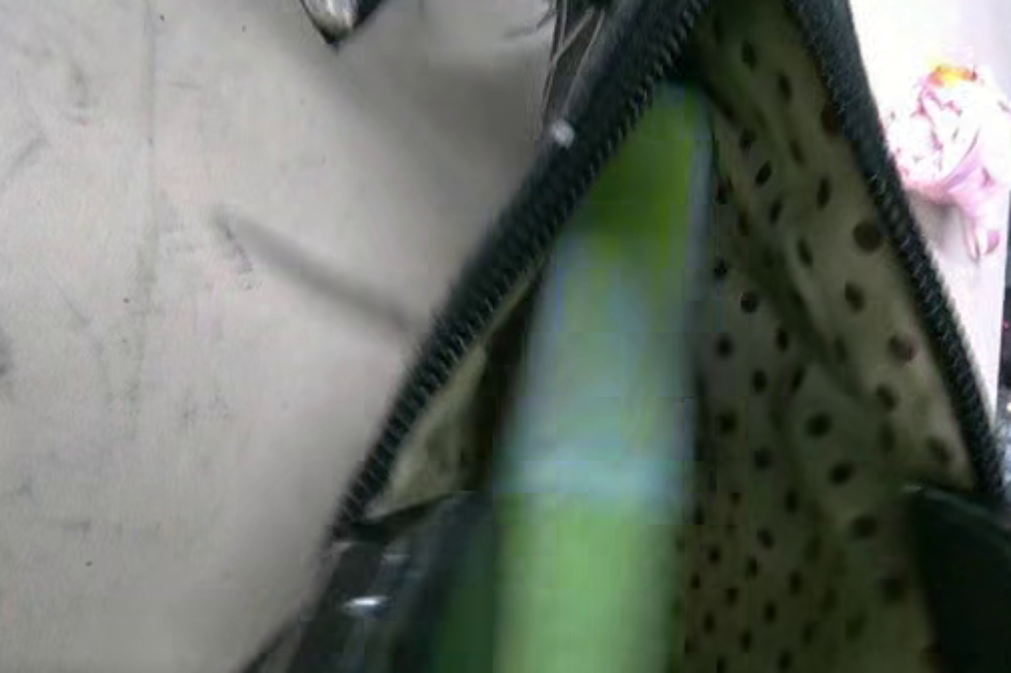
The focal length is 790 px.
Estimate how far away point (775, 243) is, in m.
0.10
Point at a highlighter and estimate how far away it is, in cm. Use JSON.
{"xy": [595, 449], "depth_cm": 10.7}
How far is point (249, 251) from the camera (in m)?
0.14
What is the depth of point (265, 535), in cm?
14.3
